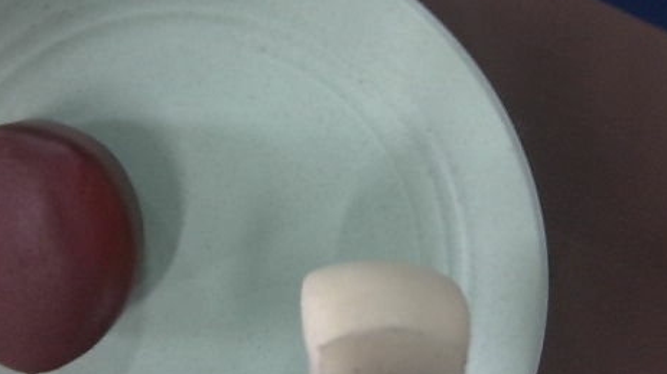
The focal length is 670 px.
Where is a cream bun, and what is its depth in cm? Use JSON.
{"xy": [384, 338], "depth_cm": 13.8}
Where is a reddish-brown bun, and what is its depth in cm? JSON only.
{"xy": [39, 244], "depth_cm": 17.1}
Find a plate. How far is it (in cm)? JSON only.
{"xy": [288, 75], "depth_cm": 19.5}
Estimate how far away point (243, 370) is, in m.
0.202
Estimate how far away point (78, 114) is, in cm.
19.3
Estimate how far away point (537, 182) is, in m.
0.204
